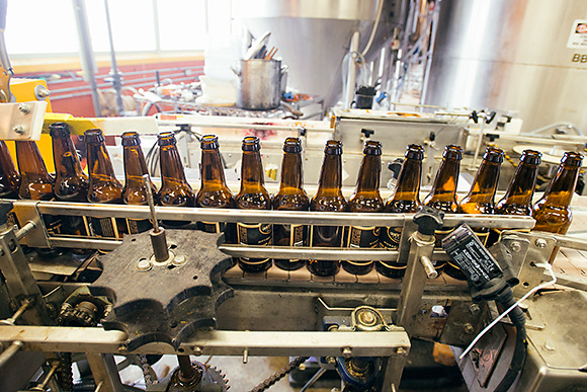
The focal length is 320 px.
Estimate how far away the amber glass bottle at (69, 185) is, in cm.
83.5
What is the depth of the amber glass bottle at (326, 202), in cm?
80.2
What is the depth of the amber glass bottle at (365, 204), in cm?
79.5
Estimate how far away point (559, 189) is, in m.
0.82
